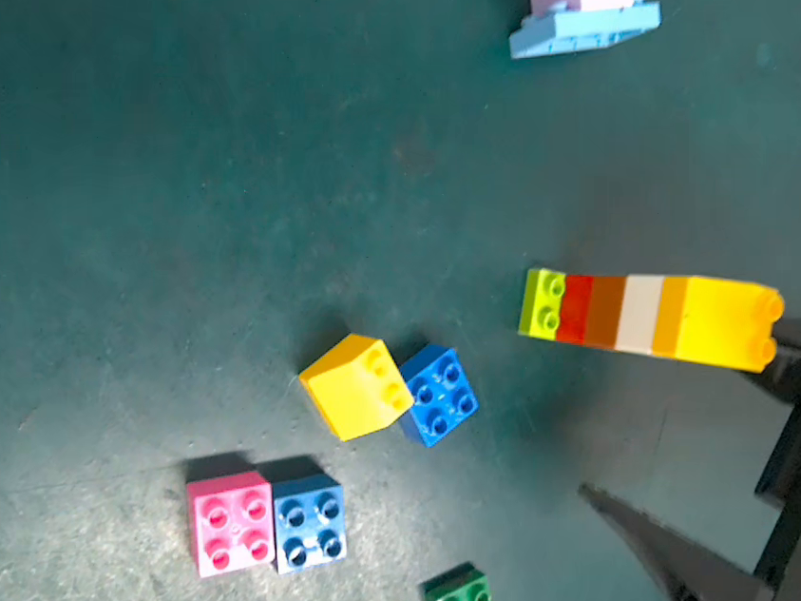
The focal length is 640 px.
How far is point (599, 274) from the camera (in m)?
0.339
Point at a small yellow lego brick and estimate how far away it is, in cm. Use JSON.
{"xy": [351, 379], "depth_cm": 26.2}
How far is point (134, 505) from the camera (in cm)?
25.6
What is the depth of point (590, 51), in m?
0.321
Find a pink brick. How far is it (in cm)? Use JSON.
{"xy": [231, 502], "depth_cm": 25.4}
